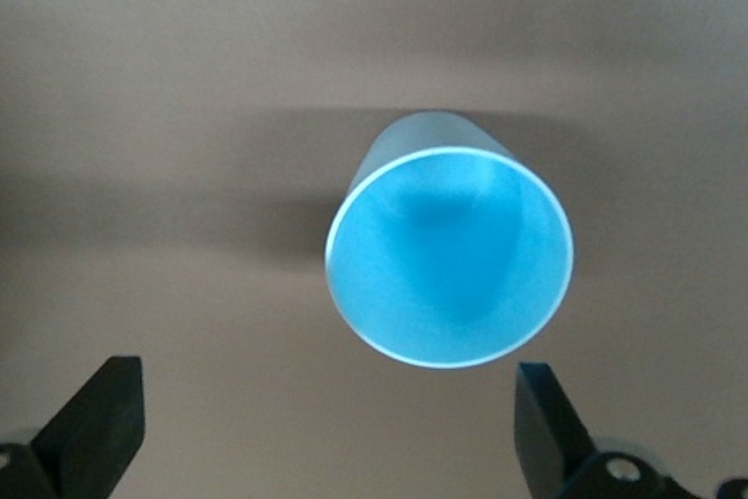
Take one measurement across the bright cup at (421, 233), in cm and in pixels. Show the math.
Actual span ≈ 7.8 cm
Edge pixels: (350, 186), (548, 318)
Span in the image = sqrt((548 - 350)^2 + (318 - 186)^2) = 238 px
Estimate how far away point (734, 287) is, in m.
0.29
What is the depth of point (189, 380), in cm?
31.0
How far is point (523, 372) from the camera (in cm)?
14.3
